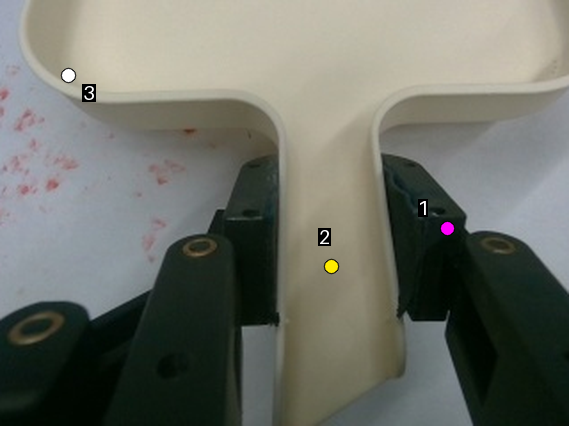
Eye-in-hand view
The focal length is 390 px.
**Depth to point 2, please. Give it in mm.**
96 millimeters

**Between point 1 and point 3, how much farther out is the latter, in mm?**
51 millimeters

